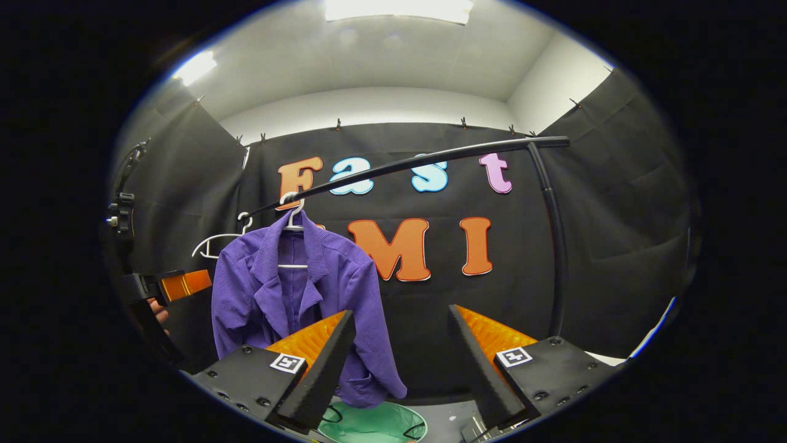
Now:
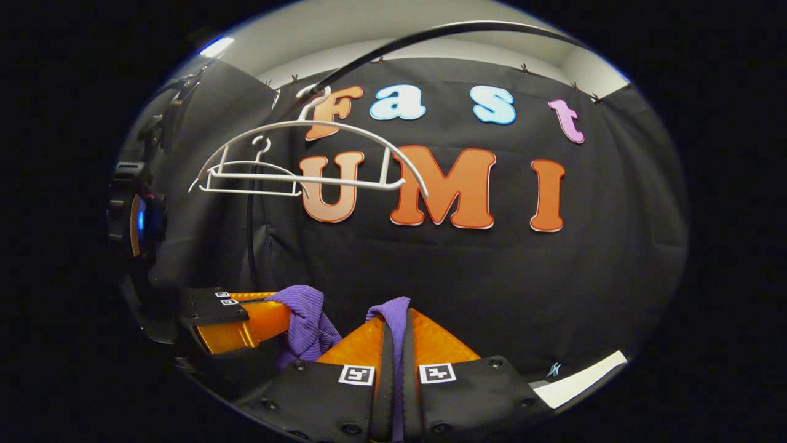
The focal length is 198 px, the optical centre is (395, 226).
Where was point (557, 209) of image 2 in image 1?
[485, 255]
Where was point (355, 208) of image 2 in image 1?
hidden
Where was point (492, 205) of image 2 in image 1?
[428, 261]
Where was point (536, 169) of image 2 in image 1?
[463, 227]
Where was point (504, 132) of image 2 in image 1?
[436, 198]
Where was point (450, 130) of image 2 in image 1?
[392, 202]
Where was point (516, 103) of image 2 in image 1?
[449, 167]
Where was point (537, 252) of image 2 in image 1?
[474, 291]
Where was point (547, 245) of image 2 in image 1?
[480, 284]
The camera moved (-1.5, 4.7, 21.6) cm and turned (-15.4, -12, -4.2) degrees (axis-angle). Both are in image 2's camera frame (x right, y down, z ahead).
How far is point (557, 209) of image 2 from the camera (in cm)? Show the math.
In image 1: (485, 255)
Lens distortion: too large to triangulate
Estimated depth ≈ 60.9 cm
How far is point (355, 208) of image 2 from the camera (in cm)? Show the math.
In image 1: hidden, so can't triangulate
Estimated depth ≈ 73.3 cm
